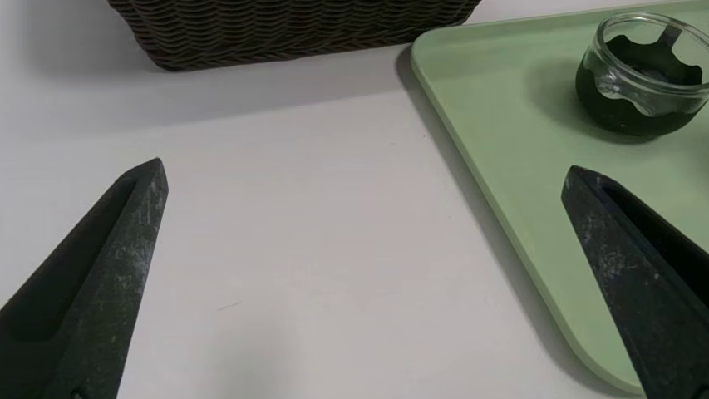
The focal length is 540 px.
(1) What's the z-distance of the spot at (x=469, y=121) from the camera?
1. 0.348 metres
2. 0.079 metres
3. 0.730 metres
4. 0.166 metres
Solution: 1
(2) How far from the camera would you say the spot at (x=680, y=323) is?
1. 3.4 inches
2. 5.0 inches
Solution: 1
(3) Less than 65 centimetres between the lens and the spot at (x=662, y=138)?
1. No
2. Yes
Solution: 2
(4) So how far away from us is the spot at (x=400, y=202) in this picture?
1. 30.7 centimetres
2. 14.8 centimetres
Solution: 1
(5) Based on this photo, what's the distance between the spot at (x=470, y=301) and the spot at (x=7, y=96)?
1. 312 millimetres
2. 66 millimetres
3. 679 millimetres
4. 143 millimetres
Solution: 1
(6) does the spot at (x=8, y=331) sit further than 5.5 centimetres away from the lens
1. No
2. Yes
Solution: 2
